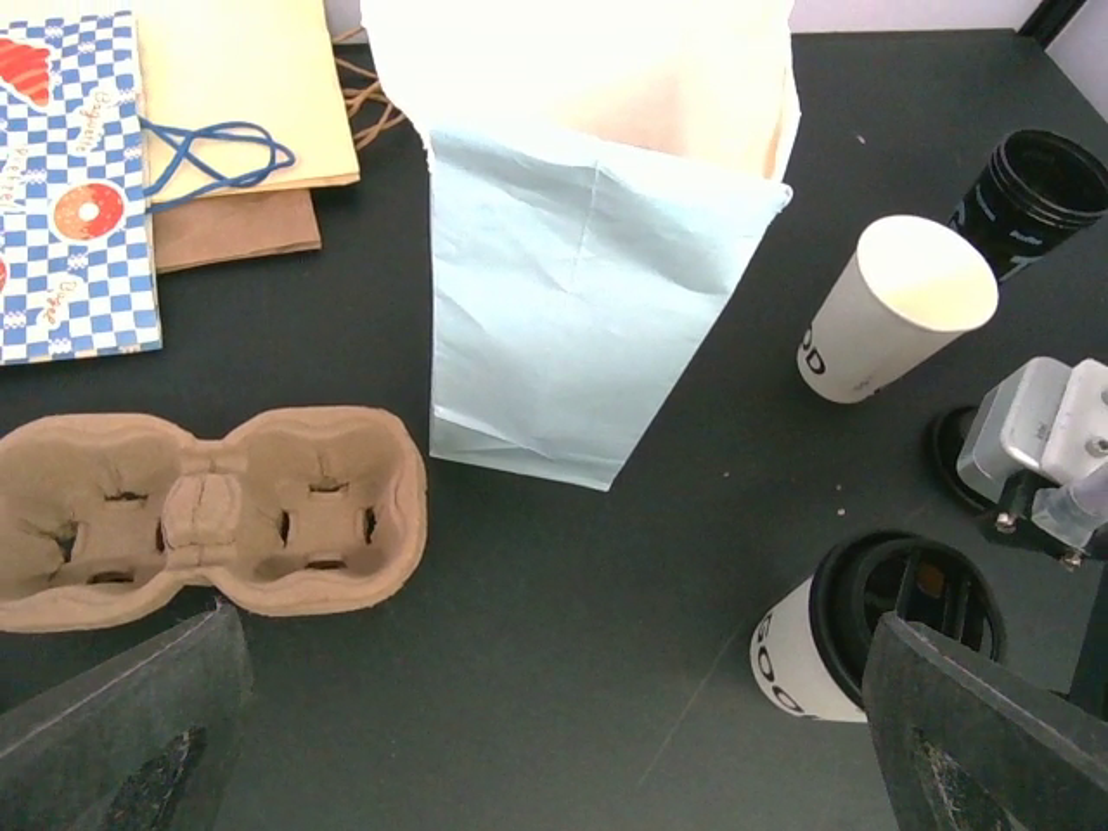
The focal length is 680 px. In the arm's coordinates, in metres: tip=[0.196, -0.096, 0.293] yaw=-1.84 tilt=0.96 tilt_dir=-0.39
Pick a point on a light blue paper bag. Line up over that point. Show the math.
Light blue paper bag: at (610, 191)
Going straight down, the gripper lands at: (468, 755)
Error right in the picture: about 0.020 m
Error up in the picture: about 0.140 m
Picture right, in the arm's axes = (cos(yaw), sin(yaw)) = (cos(-1.84), sin(-1.84)) = (-0.266, -0.964)
Picture up, in the arm's axes = (-sin(yaw), cos(yaw)) = (0.964, -0.266)
Move = error right * picture right + error up * picture up = 0.020 * (-0.266, -0.964) + 0.140 * (0.964, -0.266) = (0.130, -0.057) m
Goal = tip + move = (0.196, -0.096) + (0.130, -0.057) = (0.326, -0.153) m
Distance to move = sqrt(0.130^2 + (-0.057)^2) = 0.142 m
Already lined up (within 0.02 m)? 0.142 >= 0.02, so no
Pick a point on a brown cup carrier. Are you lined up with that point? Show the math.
Brown cup carrier: at (295, 515)
Going straight down, the gripper lands at: (468, 755)
Error right in the picture: about -0.105 m
Error up in the picture: about 0.116 m
Picture right, in the arm's axes = (cos(yaw), sin(yaw)) = (cos(-1.84), sin(-1.84)) = (-0.266, -0.964)
Picture up, in the arm's axes = (-sin(yaw), cos(yaw)) = (0.964, -0.266)
Move = error right * picture right + error up * picture up = -0.105 * (-0.266, -0.964) + 0.116 * (0.964, -0.266) = (0.140, 0.070) m
Goal = tip + move = (0.196, -0.096) + (0.140, 0.070) = (0.336, -0.026) m
Distance to move = sqrt(0.140^2 + 0.070^2) = 0.157 m
Lined up (within 0.02 m)? 0.157 >= 0.02, so no
